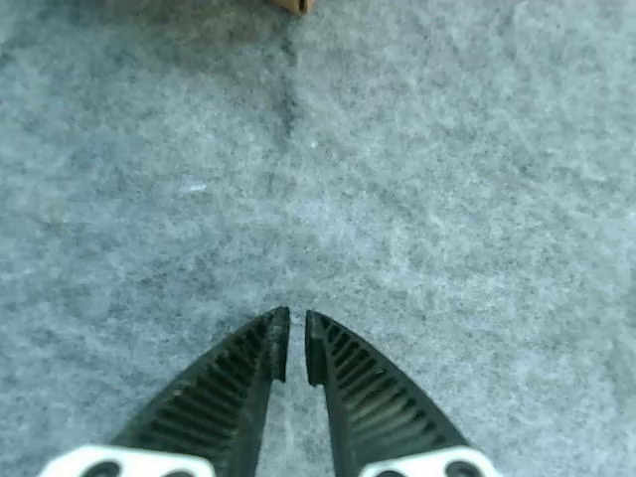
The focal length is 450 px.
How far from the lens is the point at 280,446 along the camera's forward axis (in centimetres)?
12.7

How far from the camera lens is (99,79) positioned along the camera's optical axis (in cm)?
13.7

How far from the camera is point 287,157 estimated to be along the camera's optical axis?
0.453 ft

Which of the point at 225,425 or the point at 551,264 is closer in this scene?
the point at 225,425

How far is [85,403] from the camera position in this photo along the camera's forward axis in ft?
0.406

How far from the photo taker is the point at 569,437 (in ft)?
0.449

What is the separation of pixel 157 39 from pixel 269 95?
0.128 feet

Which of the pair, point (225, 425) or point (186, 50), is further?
point (186, 50)

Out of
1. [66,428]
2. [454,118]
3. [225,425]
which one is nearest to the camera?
[225,425]

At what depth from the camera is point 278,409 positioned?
5.02 inches

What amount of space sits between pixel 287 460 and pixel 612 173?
0.136 m

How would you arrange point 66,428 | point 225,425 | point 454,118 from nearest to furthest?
point 225,425 → point 66,428 → point 454,118

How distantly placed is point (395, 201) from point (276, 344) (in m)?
0.059

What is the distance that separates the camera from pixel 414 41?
0.147 m

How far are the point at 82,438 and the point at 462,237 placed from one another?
12.4 centimetres

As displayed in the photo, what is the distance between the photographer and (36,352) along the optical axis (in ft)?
0.407

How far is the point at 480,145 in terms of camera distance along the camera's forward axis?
145 millimetres

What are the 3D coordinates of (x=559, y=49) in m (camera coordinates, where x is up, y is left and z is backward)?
(0.064, -0.078, -0.152)

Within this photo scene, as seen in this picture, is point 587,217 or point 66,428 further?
point 587,217

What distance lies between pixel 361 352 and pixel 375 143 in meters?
0.067

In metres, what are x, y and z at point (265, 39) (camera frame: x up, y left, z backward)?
(0.064, 0.020, -0.143)

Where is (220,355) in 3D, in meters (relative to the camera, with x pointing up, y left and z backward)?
(-0.027, 0.025, -0.102)

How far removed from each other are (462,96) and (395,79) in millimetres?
23
